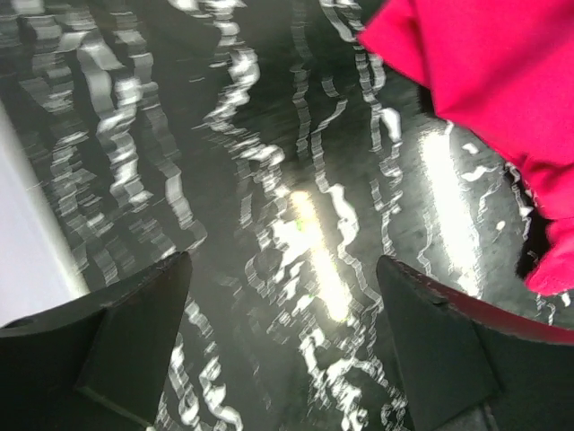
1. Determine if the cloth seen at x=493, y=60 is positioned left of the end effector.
no
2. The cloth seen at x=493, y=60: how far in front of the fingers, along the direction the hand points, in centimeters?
16.2
